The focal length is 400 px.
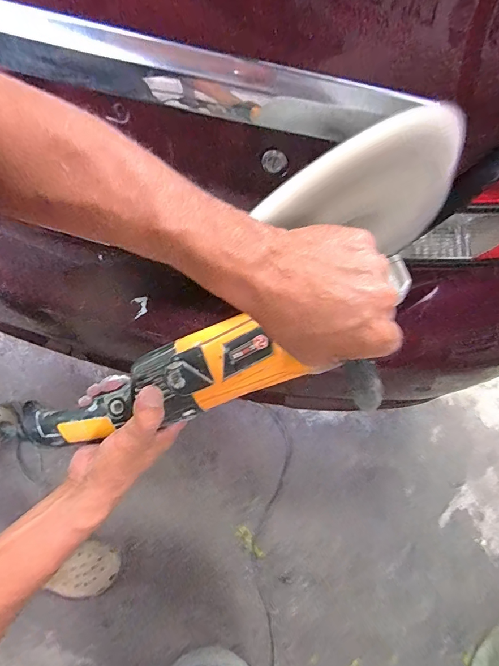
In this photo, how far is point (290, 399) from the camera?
76.1 cm

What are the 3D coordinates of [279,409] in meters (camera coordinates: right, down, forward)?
(0.091, 0.228, 1.205)

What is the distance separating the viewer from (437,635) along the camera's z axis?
3.208ft

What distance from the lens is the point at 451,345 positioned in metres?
0.660

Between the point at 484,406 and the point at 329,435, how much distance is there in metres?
0.462

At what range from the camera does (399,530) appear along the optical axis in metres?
1.077

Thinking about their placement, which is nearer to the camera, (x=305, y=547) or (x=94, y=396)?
(x=94, y=396)

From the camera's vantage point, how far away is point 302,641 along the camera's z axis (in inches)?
38.48

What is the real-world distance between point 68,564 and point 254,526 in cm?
46.3

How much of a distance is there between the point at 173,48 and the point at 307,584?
3.710 feet

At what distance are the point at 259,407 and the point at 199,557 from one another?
0.421 metres

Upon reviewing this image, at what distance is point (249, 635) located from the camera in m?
0.982

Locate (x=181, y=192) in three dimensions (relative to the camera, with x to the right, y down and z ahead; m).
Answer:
(-0.042, -0.087, 0.248)

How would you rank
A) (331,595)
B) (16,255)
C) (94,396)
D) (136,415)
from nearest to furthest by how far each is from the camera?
(136,415), (94,396), (16,255), (331,595)

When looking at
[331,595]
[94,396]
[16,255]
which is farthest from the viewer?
[331,595]

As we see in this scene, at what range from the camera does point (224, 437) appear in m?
1.150

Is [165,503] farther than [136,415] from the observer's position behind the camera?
Yes

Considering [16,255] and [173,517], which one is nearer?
[16,255]

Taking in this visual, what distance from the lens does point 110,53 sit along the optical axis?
35.8 centimetres

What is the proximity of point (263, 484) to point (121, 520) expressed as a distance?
0.386 m

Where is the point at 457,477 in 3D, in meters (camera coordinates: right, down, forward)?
(0.588, 0.407, 1.135)

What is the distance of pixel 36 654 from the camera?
3.148ft

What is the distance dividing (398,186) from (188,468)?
967 millimetres
